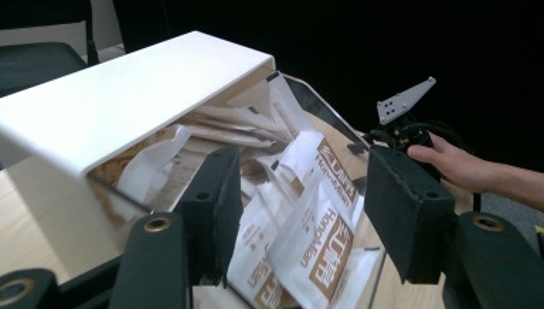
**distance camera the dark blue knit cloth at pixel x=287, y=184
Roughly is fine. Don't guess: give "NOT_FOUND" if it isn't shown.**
NOT_FOUND

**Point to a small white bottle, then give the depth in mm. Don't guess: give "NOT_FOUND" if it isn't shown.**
NOT_FOUND

